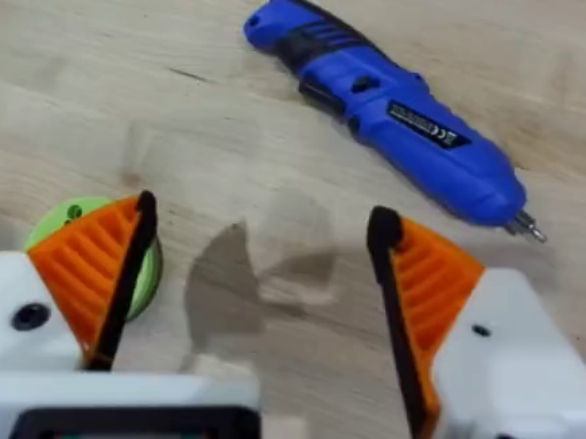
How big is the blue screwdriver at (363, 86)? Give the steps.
Physical span ≈ 21.9 cm
Opposite edges: (263, 6), (535, 224)
Apparent span = √((535 − 263)² + (224 − 6)²) = 349 px
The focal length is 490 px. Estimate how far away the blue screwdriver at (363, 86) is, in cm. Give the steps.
Depth = focal length × physical span / apparent span = 490 × 21.9 / 349 = 30.7 cm
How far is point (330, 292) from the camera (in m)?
0.316
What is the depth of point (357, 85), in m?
0.298
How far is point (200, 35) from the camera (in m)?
0.356
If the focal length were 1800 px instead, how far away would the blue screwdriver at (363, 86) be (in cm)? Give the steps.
Depth = focal length × physical span / apparent span = 1800 × 21.9 / 349 = 113.0 cm
